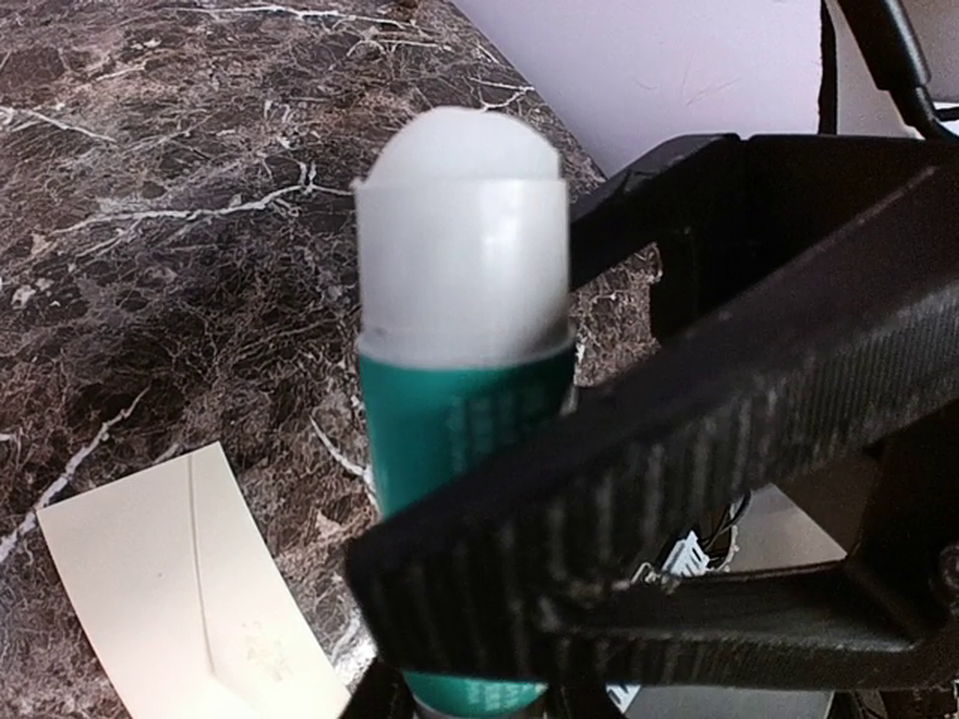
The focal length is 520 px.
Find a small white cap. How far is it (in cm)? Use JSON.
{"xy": [460, 201], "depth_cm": 4.1}
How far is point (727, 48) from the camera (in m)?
0.491
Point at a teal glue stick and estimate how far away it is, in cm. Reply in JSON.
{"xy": [468, 352], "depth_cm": 4.3}
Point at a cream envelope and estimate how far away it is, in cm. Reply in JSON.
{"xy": [195, 625], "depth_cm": 20.7}
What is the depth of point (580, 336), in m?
0.449
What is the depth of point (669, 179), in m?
0.080
